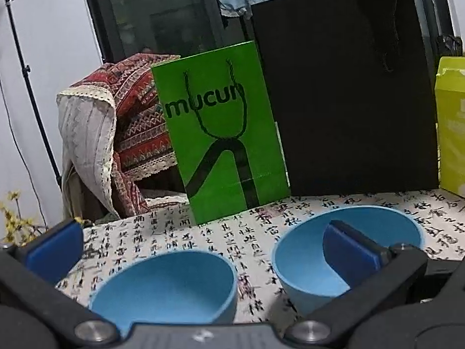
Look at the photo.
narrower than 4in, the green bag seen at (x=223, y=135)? No.
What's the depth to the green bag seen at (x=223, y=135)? 23.7in.
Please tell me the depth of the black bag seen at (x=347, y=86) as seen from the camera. 20.6in.
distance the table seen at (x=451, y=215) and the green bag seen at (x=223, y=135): 14.8in.
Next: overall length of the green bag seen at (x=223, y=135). 10.9in.
